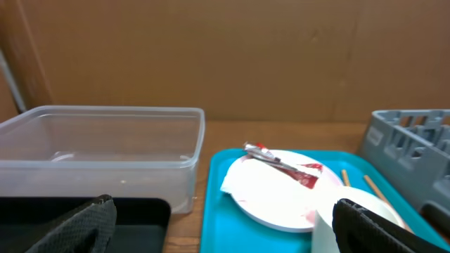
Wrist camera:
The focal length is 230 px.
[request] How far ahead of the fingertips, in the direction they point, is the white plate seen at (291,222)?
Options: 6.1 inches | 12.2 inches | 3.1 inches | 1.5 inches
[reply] 6.1 inches
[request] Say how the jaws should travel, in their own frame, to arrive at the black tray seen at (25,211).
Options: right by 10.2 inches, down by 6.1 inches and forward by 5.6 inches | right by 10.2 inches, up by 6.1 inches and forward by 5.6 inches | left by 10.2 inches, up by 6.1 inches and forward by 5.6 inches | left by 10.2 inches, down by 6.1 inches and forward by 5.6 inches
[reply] left by 10.2 inches, down by 6.1 inches and forward by 5.6 inches
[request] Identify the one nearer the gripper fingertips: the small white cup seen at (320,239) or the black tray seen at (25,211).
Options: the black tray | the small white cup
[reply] the small white cup
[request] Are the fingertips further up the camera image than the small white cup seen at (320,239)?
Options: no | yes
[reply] yes
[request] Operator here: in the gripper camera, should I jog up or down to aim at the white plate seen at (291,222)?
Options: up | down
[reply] down
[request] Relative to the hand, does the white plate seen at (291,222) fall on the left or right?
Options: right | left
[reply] right
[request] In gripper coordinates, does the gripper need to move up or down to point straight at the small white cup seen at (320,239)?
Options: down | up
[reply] down
